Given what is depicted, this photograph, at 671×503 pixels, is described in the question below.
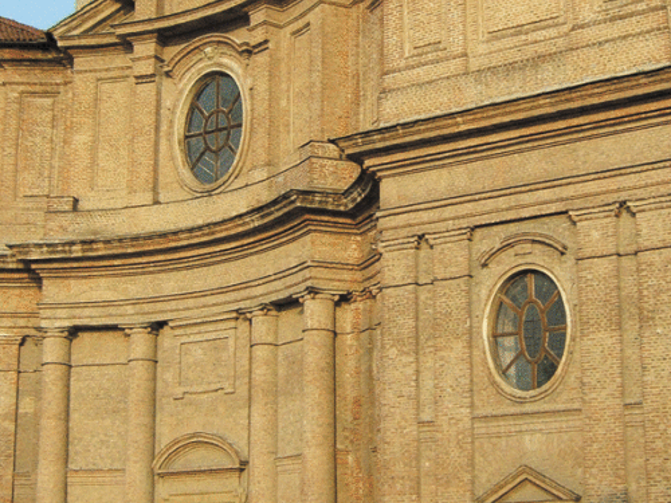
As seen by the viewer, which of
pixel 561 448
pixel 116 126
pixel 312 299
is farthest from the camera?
pixel 116 126

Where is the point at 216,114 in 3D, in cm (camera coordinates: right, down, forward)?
(-272, -314, 3356)

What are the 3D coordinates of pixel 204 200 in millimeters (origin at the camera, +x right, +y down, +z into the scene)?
(-2956, -1153, 33100)

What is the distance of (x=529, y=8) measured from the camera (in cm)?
2600

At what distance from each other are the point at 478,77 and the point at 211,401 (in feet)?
32.9

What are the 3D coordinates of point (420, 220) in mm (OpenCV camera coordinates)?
(1533, -555, 26238)

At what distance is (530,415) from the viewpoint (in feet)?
80.3

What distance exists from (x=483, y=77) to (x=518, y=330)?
4621mm

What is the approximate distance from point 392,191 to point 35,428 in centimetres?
1218

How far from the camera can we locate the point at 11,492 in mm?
33987

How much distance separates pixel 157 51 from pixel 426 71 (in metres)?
9.62

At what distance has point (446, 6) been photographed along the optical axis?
26941 mm

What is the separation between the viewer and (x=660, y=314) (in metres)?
23.1

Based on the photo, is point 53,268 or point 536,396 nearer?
point 536,396

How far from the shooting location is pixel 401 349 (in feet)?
84.9

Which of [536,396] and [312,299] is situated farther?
[312,299]

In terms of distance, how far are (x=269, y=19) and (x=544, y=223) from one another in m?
10.0

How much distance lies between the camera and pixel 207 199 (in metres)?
33.1

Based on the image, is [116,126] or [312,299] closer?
[312,299]

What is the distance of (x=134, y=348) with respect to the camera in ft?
108

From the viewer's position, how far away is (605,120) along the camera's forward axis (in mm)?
24142

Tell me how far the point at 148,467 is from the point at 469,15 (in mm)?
12433

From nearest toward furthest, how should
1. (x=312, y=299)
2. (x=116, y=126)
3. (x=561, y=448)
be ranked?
(x=561, y=448) → (x=312, y=299) → (x=116, y=126)
